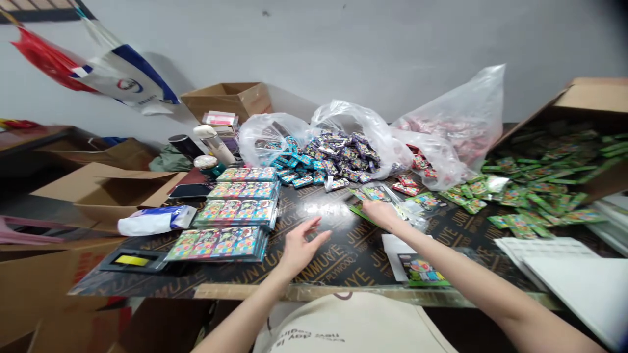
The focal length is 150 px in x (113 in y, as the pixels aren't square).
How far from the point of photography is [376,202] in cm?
41.5

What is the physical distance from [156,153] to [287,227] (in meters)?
1.748

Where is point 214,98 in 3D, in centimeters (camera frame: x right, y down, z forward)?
(-45.2, -44.9, 67.2)

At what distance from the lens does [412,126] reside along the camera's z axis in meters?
0.755

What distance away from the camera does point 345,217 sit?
20.21 inches

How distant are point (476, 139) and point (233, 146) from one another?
106.0 cm

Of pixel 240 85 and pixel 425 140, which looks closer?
pixel 425 140

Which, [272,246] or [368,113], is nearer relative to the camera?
[272,246]

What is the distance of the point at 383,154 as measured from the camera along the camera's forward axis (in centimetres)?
60.9

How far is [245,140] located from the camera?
1.862 feet

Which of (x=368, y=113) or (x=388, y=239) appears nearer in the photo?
(x=388, y=239)

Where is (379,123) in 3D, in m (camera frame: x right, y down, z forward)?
(0.235, -0.259, 0.579)

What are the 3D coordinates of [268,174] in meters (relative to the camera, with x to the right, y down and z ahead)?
(-0.171, -0.006, 0.541)

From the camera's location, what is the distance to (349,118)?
2.501ft

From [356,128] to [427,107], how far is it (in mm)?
322

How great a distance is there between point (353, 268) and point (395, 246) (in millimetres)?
141

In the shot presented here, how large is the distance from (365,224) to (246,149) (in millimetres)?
554

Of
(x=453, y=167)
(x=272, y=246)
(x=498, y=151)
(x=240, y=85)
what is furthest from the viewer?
(x=240, y=85)

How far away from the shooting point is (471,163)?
60.9cm

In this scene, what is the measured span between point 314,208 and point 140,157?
1.714 metres

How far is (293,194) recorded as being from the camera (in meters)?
0.596

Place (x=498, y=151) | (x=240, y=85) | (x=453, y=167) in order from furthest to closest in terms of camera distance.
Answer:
(x=240, y=85) > (x=498, y=151) > (x=453, y=167)

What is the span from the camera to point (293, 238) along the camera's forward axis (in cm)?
29.5
